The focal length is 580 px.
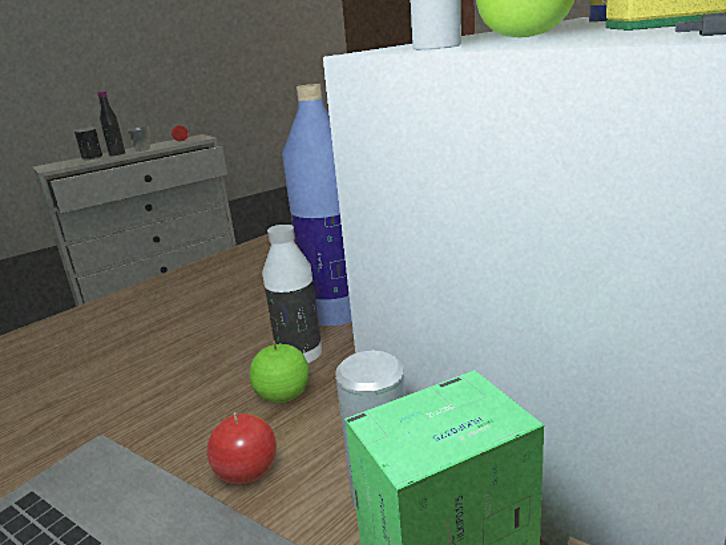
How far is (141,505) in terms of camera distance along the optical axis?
50.4 centimetres

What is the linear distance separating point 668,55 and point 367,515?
0.294m

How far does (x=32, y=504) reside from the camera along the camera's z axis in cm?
51.6

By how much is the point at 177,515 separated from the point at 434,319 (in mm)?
272

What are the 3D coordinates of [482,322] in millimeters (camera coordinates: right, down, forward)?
(85, 36, 419)

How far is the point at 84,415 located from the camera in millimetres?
652

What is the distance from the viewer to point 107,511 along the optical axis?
50.2 centimetres

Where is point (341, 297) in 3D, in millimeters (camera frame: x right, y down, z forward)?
(-29, 33, 773)

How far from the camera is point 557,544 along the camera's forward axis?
442 mm

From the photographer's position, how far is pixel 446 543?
1.045 feet

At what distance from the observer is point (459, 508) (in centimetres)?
31.4

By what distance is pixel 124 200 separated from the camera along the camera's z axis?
7.128ft

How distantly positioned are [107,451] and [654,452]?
1.593 feet

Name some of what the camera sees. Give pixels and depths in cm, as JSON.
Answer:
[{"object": "bottle", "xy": [291, 294], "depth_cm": 66.9}, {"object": "cylinder", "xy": [435, 5], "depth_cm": 39.6}]

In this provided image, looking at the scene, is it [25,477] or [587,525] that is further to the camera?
[25,477]

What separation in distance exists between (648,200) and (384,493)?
20.6 centimetres
